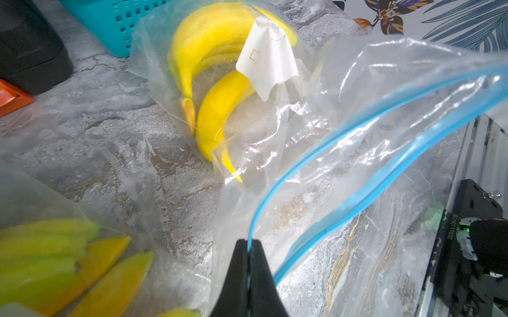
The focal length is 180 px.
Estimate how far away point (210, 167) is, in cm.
21.4
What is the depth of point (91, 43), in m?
0.23
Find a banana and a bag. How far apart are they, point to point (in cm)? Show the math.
Banana: pixel (108, 298), depth ≈ 13.6 cm
Bag: pixel (69, 255), depth ≈ 11.8 cm
Offset across the image ≈ 4.3 cm
Depth offset = 13.6 - 11.8 = 1.8 cm
Total distance = √(offset across the image² + depth offset²) = √(4.3² + 1.8²) = 4.7 cm
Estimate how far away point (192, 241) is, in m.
0.18
